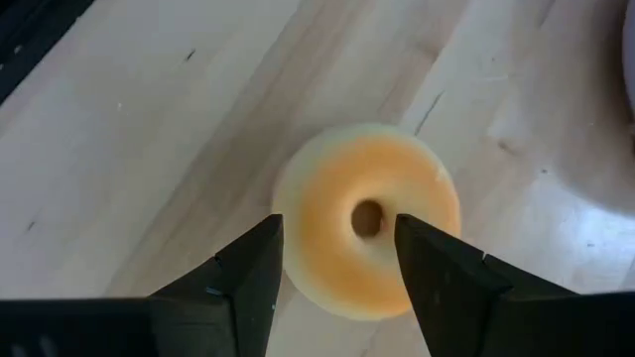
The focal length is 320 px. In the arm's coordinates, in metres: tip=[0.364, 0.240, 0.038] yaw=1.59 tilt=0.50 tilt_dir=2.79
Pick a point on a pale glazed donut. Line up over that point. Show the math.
Pale glazed donut: pixel (362, 163)
Going straight down, the gripper lands at: (334, 228)
Error right in the picture ≈ 0.012 m
Error up in the picture ≈ 0.027 m
Picture right, in the arm's axes = (cos(yaw), sin(yaw)) = (cos(1.59), sin(1.59)) = (-0.019, 1.000)
Picture up, in the arm's axes = (-sin(yaw), cos(yaw)) = (-1.000, -0.019)
Move = error right × picture right + error up × picture up = 0.012 × (-0.019, 1.000) + 0.027 × (-1.000, -0.019) = (-0.027, 0.011) m
Target = tip + move = (0.364, 0.240) + (-0.027, 0.011) = (0.337, 0.251) m
Distance to move = √((-0.027)² + 0.011²) = 0.029 m
Lined up before the move (within 0.02 m)? 0.029 ≥ 0.02, so no
